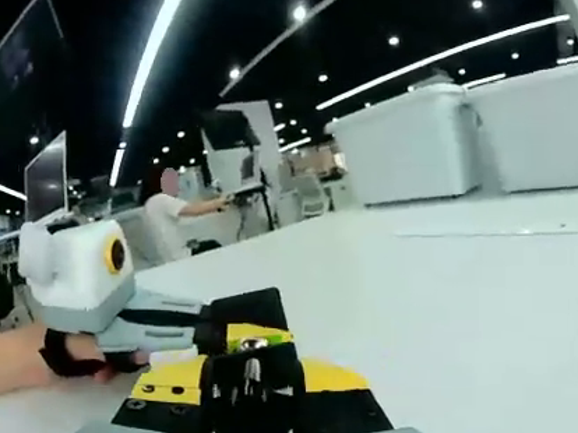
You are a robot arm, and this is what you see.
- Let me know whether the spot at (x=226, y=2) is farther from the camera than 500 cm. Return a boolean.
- False
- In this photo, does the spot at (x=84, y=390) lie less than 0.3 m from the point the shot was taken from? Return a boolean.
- True
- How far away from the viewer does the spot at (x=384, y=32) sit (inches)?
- Approx. 139 in
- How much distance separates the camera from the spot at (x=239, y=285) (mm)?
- Approx. 407 mm
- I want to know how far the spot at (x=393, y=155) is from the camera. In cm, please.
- Approx. 77 cm
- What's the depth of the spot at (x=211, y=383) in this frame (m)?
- Approx. 0.09 m
